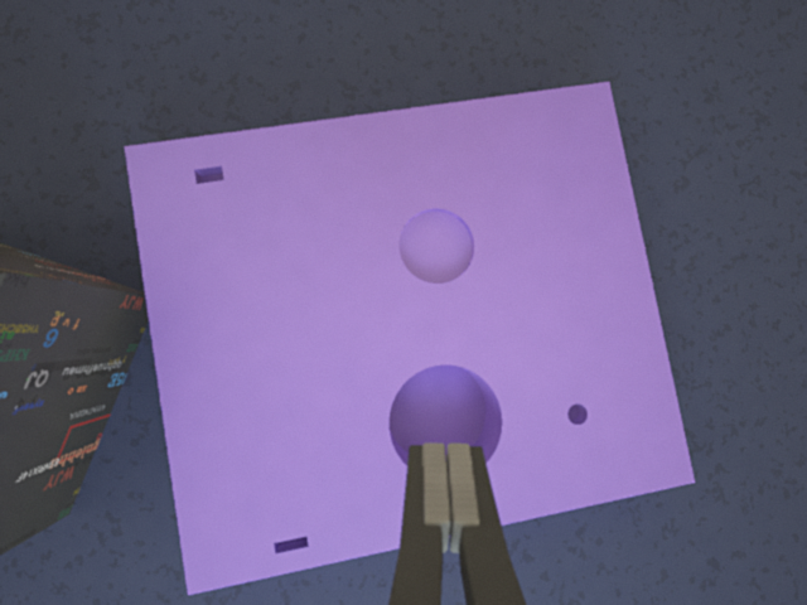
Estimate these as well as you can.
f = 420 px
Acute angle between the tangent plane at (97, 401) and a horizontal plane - 90 degrees
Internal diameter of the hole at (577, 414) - 1 centimetre
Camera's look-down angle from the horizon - 84 degrees
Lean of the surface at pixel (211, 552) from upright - 90 degrees
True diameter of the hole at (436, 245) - 3 centimetres
